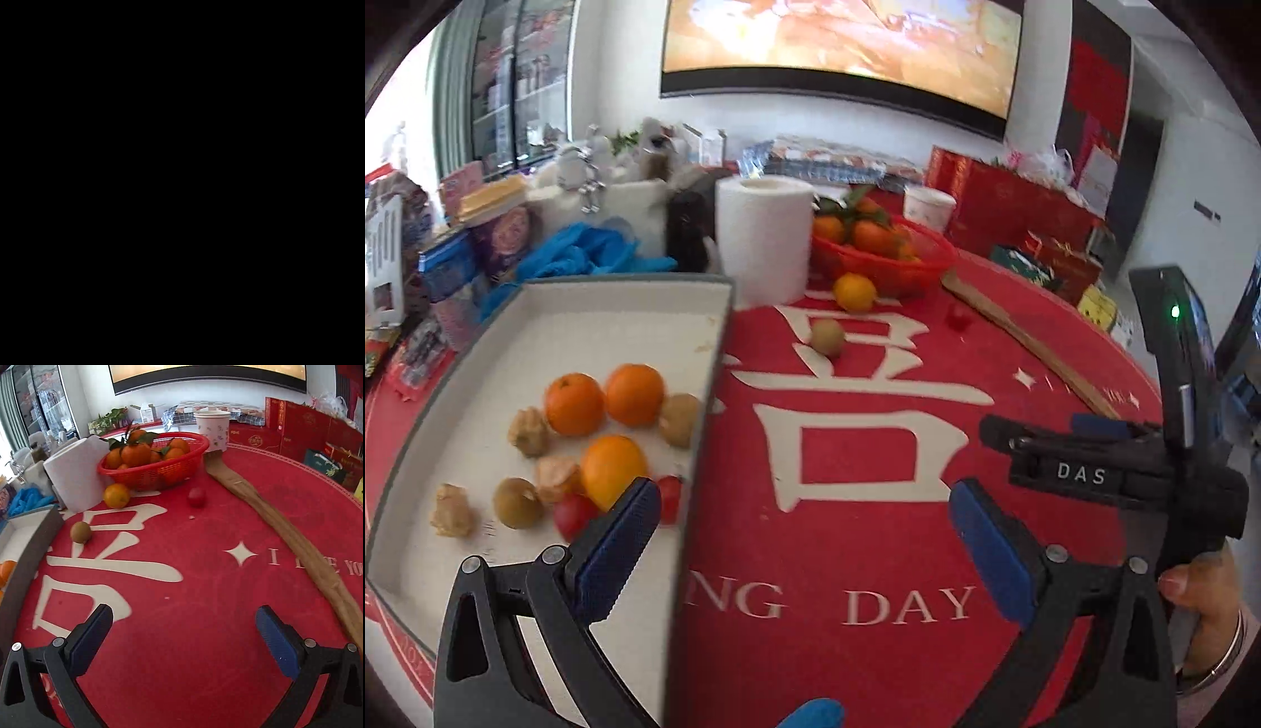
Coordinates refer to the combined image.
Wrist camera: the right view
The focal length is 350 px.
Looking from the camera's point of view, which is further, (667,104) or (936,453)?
(667,104)

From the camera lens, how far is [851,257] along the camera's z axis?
10.58 inches

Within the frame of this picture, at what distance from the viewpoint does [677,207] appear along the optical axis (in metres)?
0.26

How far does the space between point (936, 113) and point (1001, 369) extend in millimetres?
1806

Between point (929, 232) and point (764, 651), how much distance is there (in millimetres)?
407

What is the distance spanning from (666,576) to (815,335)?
0.567 feet

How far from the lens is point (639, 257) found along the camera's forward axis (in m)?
0.28

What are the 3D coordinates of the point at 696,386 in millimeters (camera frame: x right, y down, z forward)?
(-67, 3, 207)

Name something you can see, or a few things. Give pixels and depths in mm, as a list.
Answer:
- grey-walled white tray [629,314]: 255 mm

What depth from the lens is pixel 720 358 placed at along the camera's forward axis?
20.0 cm

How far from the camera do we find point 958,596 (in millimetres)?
129

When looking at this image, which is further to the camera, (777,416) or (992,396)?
(992,396)

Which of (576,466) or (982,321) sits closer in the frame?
(576,466)

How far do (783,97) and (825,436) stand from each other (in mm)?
1873

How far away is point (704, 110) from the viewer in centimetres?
134.2

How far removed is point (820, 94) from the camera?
1276 mm

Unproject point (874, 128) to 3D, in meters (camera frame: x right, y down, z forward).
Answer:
(0.366, -1.337, 1.427)

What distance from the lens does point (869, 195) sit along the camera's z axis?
128.3 cm
